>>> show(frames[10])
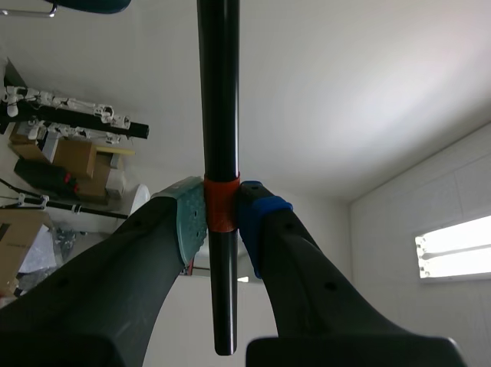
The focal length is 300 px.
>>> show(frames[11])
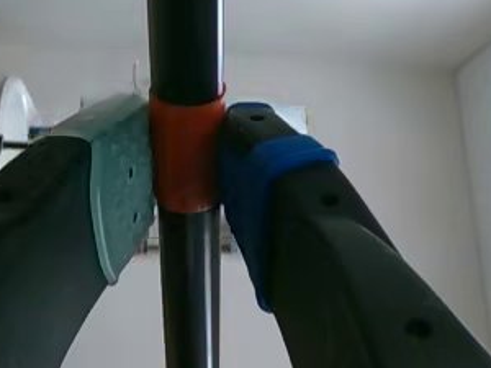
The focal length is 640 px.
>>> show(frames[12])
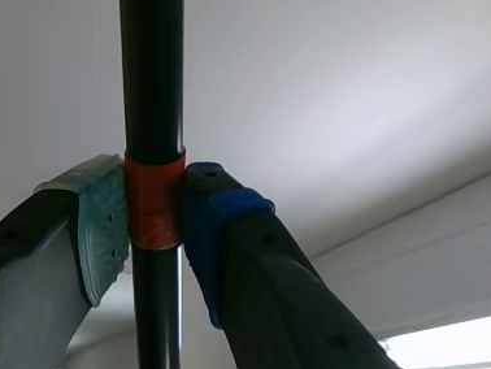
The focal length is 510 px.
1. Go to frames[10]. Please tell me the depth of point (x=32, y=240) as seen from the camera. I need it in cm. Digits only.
166
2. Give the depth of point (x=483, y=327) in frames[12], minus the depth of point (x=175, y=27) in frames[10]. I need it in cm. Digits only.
45
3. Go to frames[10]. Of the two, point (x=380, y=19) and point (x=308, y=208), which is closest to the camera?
point (x=380, y=19)
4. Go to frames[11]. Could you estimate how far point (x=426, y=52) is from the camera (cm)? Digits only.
263
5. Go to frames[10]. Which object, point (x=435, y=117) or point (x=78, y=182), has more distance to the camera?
point (x=78, y=182)
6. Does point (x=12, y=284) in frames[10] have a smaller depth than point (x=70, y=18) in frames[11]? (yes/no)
Yes
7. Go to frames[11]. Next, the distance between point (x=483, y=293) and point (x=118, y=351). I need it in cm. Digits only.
146
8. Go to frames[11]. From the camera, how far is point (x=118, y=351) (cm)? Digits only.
237
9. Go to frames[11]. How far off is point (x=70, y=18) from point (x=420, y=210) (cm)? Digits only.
159
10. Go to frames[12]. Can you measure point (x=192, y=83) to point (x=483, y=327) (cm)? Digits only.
118
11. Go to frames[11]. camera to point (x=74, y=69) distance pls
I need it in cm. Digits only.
252
